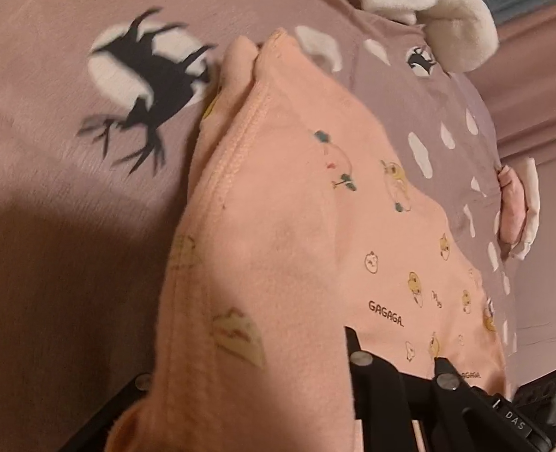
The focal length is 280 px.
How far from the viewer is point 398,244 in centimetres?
18.5

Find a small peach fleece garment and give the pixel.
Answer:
[297,217]

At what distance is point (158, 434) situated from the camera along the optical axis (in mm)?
52

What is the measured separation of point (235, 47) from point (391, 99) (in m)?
0.252

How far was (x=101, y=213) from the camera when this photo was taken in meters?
0.082

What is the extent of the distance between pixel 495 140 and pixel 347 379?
1.443 metres

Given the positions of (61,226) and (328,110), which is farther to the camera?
(328,110)

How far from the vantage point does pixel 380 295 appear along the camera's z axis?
0.514ft

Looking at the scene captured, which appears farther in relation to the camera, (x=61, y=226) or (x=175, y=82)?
(x=175, y=82)

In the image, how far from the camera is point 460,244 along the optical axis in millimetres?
333

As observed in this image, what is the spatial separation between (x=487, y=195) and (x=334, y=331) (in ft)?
2.294

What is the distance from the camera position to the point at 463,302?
245mm

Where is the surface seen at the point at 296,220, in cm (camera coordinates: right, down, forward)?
(0.6, -0.2, 9.8)

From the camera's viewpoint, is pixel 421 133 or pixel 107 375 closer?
pixel 107 375

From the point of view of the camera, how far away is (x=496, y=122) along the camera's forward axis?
112.1 centimetres

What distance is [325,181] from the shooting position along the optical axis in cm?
12.5

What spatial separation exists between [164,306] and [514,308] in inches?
39.21

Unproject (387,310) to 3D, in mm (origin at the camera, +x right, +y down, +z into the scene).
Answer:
(66, 51, 156)

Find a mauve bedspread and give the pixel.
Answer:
(20, 125)
